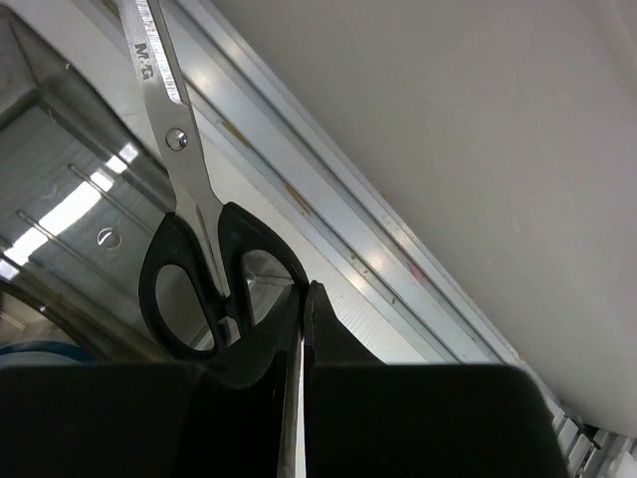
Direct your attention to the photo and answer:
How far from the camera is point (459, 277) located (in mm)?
354

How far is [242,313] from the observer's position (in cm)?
15.0

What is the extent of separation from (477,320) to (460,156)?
0.164 metres

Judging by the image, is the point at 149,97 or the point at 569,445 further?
the point at 569,445

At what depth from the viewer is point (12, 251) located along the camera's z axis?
0.191 metres

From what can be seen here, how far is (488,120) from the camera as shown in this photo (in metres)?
0.228

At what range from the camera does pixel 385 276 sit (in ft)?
1.012

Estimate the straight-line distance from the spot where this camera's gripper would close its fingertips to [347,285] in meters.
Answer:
0.129

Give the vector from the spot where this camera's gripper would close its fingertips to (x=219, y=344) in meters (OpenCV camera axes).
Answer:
(-0.034, 0.020, 0.003)

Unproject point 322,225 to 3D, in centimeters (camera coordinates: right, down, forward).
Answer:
(0.2, -1.2, 28.5)

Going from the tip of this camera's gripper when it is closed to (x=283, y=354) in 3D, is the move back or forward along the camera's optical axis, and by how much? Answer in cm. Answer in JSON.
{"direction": "back", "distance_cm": 6.7}

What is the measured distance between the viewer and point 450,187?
284mm

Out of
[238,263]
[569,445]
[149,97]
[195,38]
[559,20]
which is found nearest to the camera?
[149,97]

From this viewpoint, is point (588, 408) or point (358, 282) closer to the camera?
point (358, 282)

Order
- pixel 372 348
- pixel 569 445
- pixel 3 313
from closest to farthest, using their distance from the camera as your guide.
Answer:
pixel 3 313
pixel 372 348
pixel 569 445

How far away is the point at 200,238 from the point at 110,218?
0.099 m

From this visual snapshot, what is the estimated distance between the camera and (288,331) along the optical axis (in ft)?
0.314

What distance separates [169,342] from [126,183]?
0.101 meters

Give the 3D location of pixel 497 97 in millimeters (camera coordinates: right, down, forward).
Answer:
(97, -79, 214)

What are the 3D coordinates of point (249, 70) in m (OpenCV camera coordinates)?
(-0.047, -0.113, 0.258)

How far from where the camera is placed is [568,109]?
0.197m

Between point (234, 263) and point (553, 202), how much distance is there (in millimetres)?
208

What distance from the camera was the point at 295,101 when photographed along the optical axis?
10.94 inches

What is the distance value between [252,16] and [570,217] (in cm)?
24.3

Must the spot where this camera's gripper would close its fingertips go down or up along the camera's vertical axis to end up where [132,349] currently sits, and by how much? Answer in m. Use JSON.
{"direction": "down", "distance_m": 0.040}

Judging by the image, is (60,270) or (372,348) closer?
(60,270)

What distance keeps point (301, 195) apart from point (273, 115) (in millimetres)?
58
